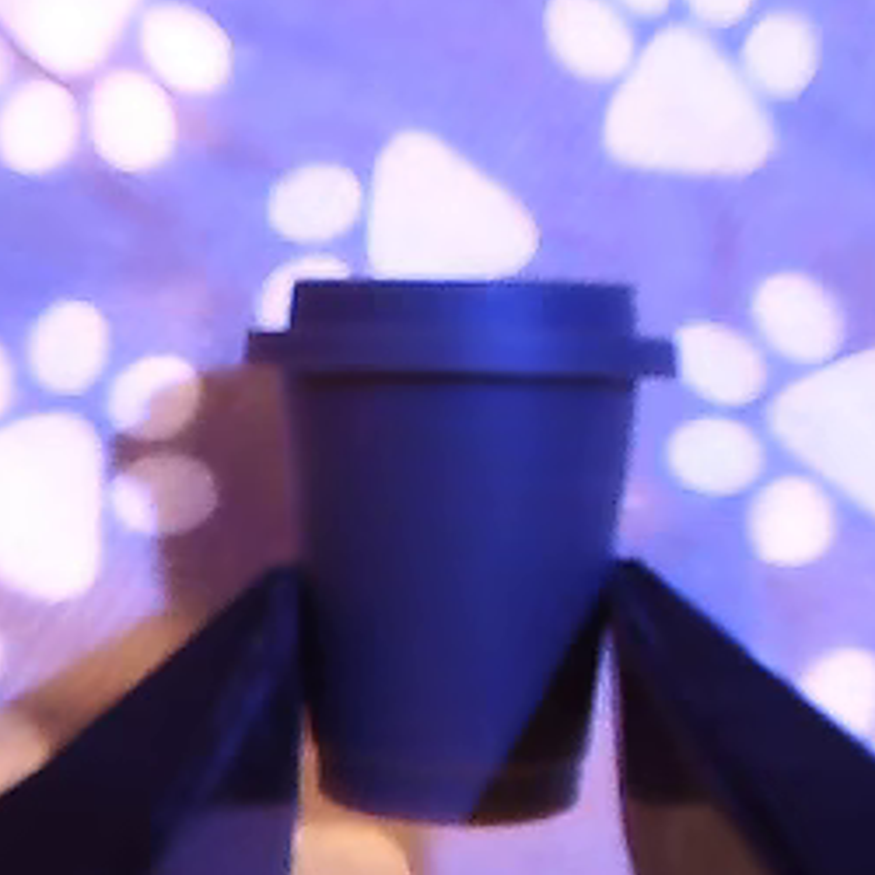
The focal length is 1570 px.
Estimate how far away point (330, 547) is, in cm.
12.2
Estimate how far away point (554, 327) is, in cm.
11.7
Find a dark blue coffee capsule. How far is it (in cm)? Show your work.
Position in the image: (453, 533)
Edges: (462, 281), (462, 820)
Size in pixels = 820 − 281 = 539 px
True size ≈ 4.1 cm
Depth = focal length × true size / size in pixels = 1570 × 4.1 / 539 = 11.9 cm
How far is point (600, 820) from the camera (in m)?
0.169
